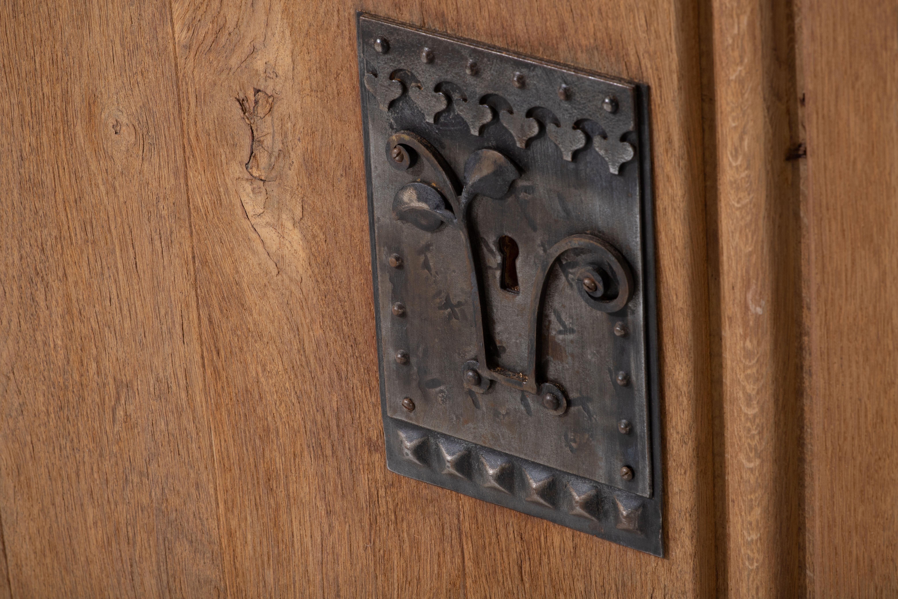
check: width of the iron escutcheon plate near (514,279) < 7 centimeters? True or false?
false

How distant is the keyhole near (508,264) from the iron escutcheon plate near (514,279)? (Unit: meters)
About 0.008 meters, straight-line.

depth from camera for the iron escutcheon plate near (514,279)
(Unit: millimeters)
Approximately 739 millimeters.

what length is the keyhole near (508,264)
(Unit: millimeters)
My estimate is 26 millimeters.

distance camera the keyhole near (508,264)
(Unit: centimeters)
I'd estimate 73.6 centimeters.

